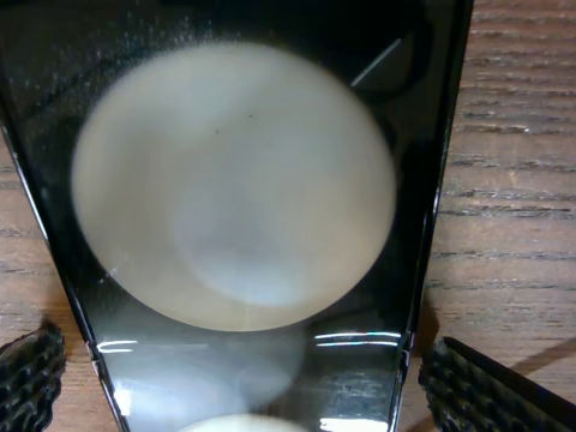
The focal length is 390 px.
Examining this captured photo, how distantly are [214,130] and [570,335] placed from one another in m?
0.10

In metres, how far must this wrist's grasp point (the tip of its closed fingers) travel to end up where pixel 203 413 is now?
0.02

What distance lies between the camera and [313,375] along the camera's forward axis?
0.318 ft

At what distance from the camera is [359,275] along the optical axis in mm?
84

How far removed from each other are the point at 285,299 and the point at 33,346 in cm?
5.5

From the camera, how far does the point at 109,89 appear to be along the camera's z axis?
6.2 centimetres

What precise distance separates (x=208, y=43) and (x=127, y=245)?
4.1cm

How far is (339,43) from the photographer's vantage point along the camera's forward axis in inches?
2.44

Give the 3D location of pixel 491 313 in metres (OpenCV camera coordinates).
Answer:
(0.048, 0.023, 0.098)

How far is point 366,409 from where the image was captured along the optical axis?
0.350 feet

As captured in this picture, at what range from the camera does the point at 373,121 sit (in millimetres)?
69

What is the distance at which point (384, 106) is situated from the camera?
0.07 meters

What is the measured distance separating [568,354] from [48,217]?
12.9cm

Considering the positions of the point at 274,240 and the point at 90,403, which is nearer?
the point at 274,240

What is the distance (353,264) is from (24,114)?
0.223ft

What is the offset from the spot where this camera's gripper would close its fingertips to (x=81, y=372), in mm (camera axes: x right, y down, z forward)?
(-44, 7, 2)

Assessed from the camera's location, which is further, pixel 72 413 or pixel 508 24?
pixel 72 413

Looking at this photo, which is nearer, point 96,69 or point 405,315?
point 96,69

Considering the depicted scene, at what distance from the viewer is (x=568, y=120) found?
0.246ft

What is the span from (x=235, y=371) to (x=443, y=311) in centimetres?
5.2

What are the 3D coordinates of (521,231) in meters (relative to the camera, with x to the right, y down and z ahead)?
(0.049, 0.003, 0.086)

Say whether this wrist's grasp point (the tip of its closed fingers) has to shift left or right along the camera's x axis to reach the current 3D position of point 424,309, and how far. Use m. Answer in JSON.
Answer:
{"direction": "right", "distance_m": 0.042}

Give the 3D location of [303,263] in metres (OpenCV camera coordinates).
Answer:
(0.003, 0.010, 0.080)

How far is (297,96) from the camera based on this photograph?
6.5 cm

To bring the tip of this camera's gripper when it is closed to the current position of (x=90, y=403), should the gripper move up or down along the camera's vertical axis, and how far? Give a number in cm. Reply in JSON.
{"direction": "down", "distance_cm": 1.8}
